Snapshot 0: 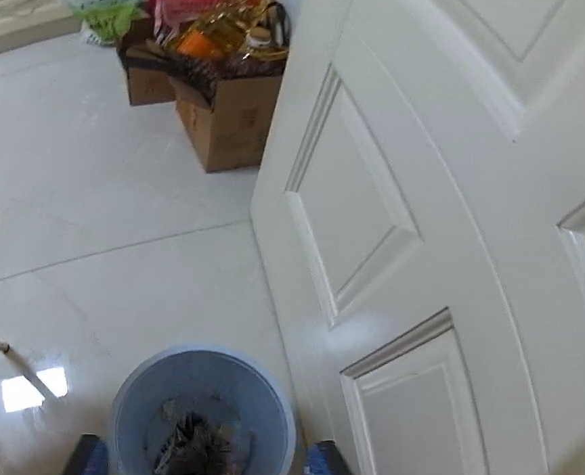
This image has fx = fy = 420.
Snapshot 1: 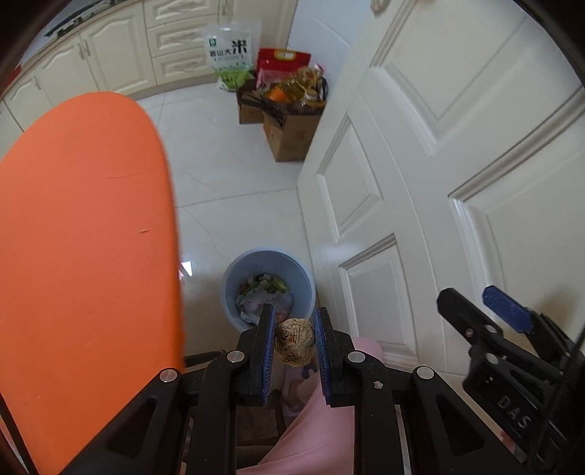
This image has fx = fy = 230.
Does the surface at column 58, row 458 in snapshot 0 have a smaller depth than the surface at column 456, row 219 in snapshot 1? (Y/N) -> N
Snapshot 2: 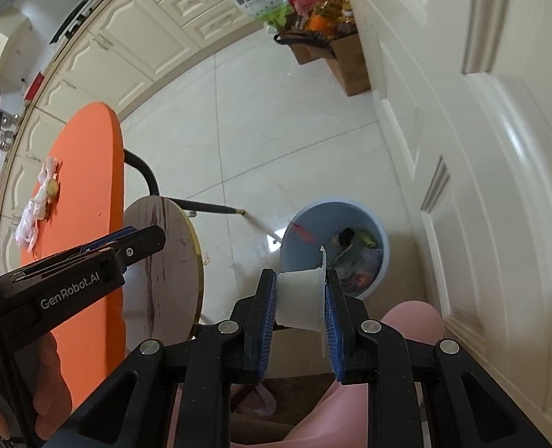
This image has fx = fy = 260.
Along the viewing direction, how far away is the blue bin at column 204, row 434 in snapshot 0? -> 68.7 cm
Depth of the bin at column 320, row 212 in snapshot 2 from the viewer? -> 63.4 cm
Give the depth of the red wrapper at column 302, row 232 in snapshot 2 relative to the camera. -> 66.5 cm
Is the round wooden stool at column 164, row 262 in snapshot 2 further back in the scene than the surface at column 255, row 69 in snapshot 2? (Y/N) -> N
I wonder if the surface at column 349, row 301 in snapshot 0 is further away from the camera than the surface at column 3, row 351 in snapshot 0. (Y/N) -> N
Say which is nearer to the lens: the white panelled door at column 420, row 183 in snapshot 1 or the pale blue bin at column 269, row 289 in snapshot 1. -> the white panelled door
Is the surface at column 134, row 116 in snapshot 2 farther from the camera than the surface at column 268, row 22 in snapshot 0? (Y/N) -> Y
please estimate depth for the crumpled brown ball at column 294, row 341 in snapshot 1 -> 10.6 cm
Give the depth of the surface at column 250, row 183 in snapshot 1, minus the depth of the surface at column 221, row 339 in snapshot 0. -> 15.7 cm
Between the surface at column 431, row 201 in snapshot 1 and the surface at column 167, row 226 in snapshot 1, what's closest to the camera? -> the surface at column 167, row 226 in snapshot 1
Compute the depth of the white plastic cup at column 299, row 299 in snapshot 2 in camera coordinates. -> 11.7 cm
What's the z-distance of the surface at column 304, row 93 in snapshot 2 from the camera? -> 102.1 cm
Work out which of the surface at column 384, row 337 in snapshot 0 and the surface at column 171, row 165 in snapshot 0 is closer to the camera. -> the surface at column 384, row 337 in snapshot 0
